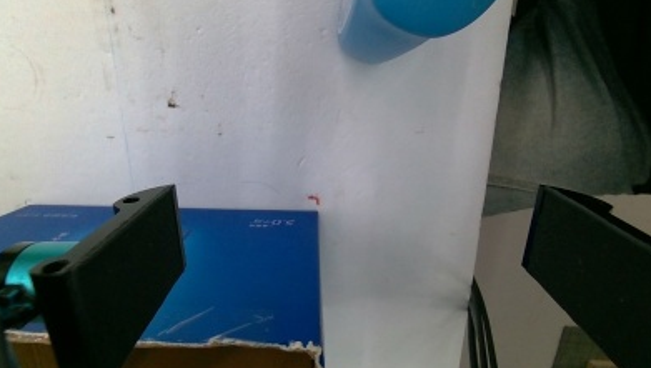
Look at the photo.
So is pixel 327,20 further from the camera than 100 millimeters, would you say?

Yep.

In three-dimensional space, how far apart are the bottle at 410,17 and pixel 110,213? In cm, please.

27.0 centimeters.

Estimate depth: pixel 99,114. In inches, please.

11.1 inches.

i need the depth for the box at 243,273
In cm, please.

20.6 centimeters.

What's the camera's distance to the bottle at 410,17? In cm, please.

12.3 centimeters.

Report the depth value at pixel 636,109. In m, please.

0.344 meters.

